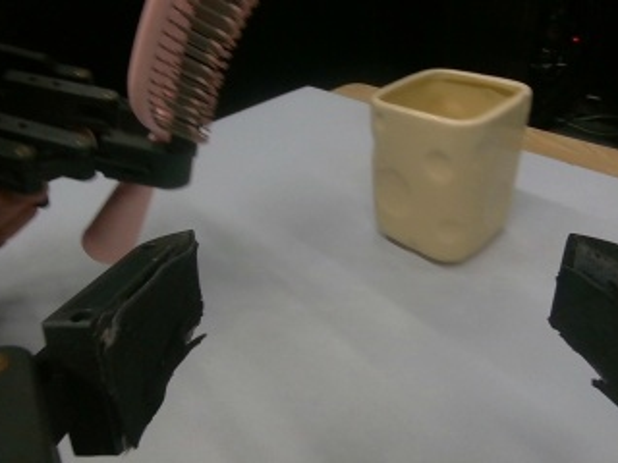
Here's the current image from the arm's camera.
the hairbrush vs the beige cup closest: the hairbrush
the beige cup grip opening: 4 inches
